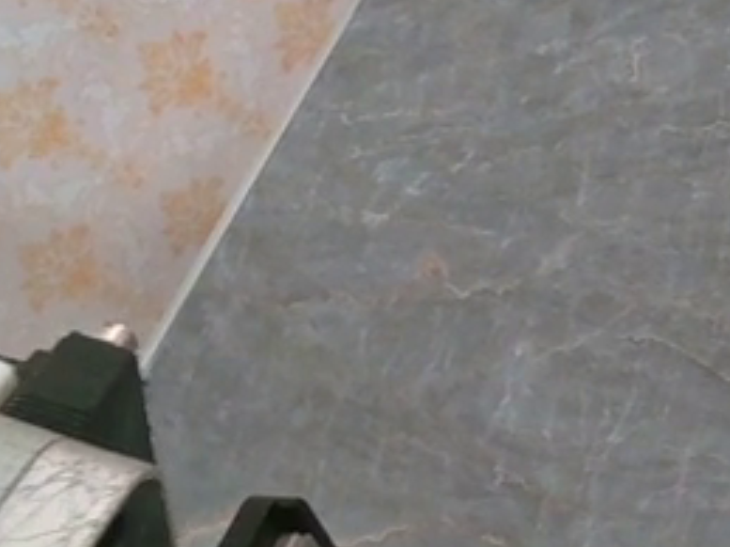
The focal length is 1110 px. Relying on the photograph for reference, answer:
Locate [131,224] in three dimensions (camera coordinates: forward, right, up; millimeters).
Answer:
(747, -144, 29)

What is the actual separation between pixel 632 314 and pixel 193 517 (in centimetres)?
27.4

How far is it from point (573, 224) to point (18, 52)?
0.35 meters

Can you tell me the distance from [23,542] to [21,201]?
63.2cm

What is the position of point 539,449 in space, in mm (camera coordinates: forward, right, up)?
(462, 74, -75)

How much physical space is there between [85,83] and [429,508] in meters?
0.36

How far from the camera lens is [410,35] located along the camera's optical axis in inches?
25.23

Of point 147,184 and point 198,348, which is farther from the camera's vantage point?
point 147,184

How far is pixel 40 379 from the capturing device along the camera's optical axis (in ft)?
0.41

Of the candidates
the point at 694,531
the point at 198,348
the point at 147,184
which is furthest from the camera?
the point at 147,184

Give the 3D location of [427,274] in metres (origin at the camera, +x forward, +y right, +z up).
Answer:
(0.553, 0.032, -0.001)

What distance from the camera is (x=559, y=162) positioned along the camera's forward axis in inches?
20.55

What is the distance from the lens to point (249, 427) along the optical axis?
0.60 meters

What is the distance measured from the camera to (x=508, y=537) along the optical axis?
0.45 metres

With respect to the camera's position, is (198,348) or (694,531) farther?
(198,348)

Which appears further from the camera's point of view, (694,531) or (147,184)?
(147,184)

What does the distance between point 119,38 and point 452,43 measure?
0.698 feet

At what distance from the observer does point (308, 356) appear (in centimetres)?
59.0

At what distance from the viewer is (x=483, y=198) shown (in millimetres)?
547

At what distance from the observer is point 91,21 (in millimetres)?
695

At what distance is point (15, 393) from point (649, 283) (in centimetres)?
36.8

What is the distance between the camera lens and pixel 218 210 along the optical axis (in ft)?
2.55

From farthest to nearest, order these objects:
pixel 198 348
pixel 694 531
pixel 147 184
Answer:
pixel 147 184
pixel 198 348
pixel 694 531
